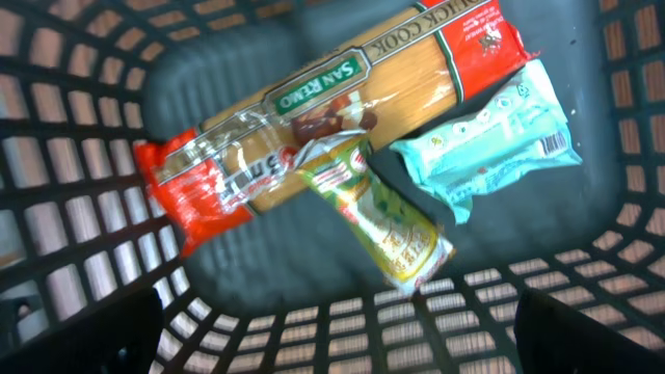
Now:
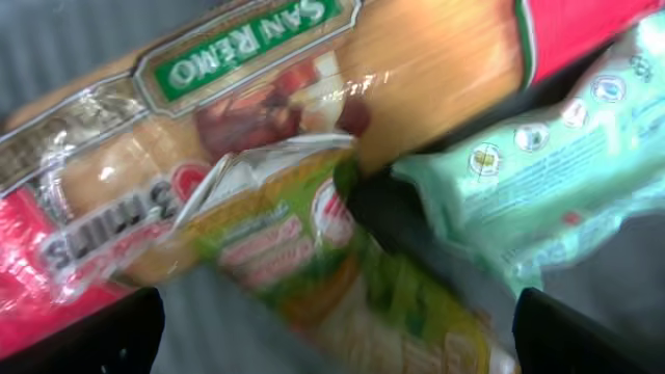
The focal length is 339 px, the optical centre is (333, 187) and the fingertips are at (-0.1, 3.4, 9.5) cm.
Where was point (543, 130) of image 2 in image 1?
[466, 125]
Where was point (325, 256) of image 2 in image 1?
[355, 177]
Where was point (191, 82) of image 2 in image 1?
[289, 106]
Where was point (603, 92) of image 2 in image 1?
[500, 105]
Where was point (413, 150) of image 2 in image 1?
[400, 137]
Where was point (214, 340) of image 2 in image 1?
[291, 242]
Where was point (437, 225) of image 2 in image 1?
[414, 177]
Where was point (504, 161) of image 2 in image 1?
[447, 142]
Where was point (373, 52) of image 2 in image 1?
[377, 88]
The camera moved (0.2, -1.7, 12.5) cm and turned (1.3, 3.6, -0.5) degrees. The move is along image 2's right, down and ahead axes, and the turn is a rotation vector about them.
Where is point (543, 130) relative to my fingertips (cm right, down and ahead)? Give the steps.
Match in image 1: (466, 125)
Lens distortion: small
Corrected for the turn = (466, 125) rotated by (-1.3, -3.6, 0.5) degrees = (442, 135)
Parallax in x = 442 - 543 = -101 px
Pixels from centre = 442 - 333 = 109 px
Depth = (focal length * move right - pixels from centre * move ahead) / parallax = (339 * 0.2 - 109 * 12.5) / (-101) = (67.8 - 1362.5) / (-101) = -1294.7 / (-101) = 12.8 cm
Right of the camera = (x - centre x) * depth / focal length = (543 - 333) * 12.8 / 339 = 7.9 cm
Down from the camera = (y - centre y) * depth / focal length = (130 - 187) * 12.8 / 339 = -2.2 cm
Offset = (right, down, depth) - fingertips = (7.9, -2.2, 12.8) - (-0.1, 3.4, 9.5) = (8.0, -5.6, 3.3) cm
Would closing now pinch that exact spot? no
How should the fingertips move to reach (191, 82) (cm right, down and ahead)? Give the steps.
Match in image 1: (289, 106)
Lens distortion: small
Corrected for the turn = (289, 106) rotated by (-1.3, -3.6, 0.5) degrees = (268, 113)
Parallax in x = 268 - 191 = 77 px
Pixels from centre = 268 - 333 = -65 px
Depth = (focal length * move right - pixels from centre * move ahead) / parallax = (339 * 0.2 - (-65) * 12.5) / 77 = (67.8 - (-812.5)) / 77 = 880.3 / 77 = 11.4 cm
Right of the camera = (x - centre x) * depth / focal length = (191 - 333) * 11.4 / 339 = -4.8 cm
Down from the camera = (y - centre y) * depth / focal length = (82 - 187) * 11.4 / 339 = -3.5 cm
Offset = (right, down, depth) - fingertips = (-4.8, -3.5, 11.4) - (-0.1, 3.4, 9.5) = (-4.7, -6.9, 1.9) cm
Would closing now pinch that exact spot? no
